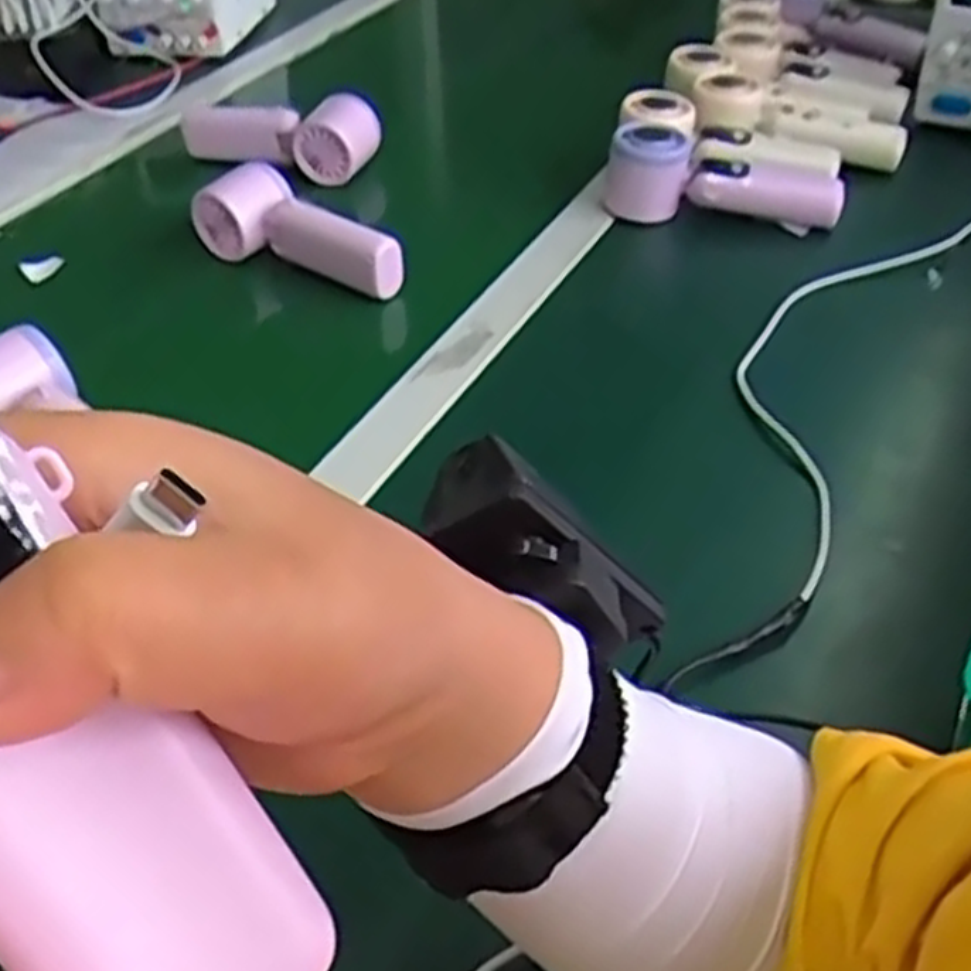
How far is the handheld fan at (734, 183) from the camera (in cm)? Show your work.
Opposite edges: (606, 169), (843, 196)
True size ≈ 17.8 cm
Size in the image = √((843 - 606)² + (196 - 169)²) = 239 px
Focal length ≈ 1080 px
Distance = focal length · true size / size in the image = 1080 · 17.8 / 239 = 80.4 cm
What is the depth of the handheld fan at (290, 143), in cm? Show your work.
Opposite edges: (188, 153), (381, 134)
True size ≈ 16.4 cm
Size in the image = √((381 - 188)² + (153 - 134)²) = 194 px
Distance = focal length · true size / size in the image = 1080 · 16.4 / 194 = 91.3 cm
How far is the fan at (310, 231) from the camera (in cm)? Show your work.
Opposite edges: (191, 200), (402, 253)
True size ≈ 15.3 cm
Size in the image = √((402 - 191)² + (253 - 200)²) = 218 px
Distance = focal length · true size / size in the image = 1080 · 15.3 / 218 = 75.8 cm
